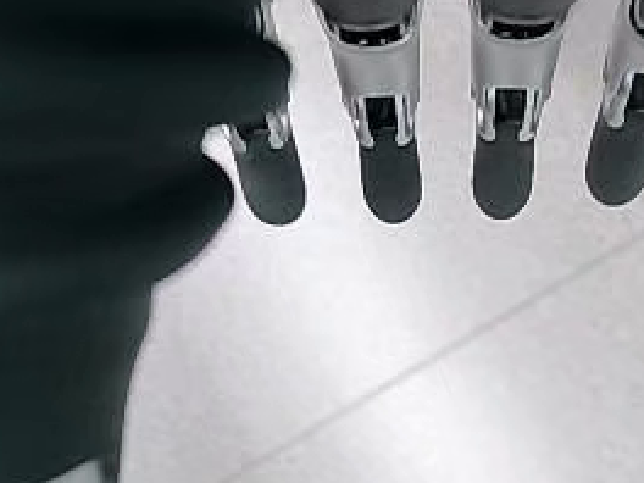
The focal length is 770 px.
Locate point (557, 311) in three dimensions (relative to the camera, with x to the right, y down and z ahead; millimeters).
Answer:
(195, 56, 623)

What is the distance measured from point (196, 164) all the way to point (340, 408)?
0.60 meters

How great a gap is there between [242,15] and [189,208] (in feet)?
0.05

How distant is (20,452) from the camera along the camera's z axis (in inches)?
2.58

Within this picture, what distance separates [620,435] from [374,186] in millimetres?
473

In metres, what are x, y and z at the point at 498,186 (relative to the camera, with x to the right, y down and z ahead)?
(0.043, -0.013, 0.188)

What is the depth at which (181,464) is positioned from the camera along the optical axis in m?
0.68

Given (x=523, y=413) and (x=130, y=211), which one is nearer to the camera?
(x=130, y=211)

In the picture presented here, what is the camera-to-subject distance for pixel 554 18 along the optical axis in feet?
0.46

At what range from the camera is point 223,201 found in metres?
0.07

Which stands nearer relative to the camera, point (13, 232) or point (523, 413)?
point (13, 232)

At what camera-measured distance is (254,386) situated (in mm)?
679

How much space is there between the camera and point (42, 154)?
0.06 meters

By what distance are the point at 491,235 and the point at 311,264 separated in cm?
16.3

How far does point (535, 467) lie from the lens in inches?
23.01

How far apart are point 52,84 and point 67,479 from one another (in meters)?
0.04

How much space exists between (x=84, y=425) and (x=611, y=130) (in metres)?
0.12

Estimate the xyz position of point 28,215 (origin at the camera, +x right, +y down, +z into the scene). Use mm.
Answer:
(-20, -1, 58)

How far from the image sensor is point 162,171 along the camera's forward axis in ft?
0.21

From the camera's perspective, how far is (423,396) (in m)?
0.63
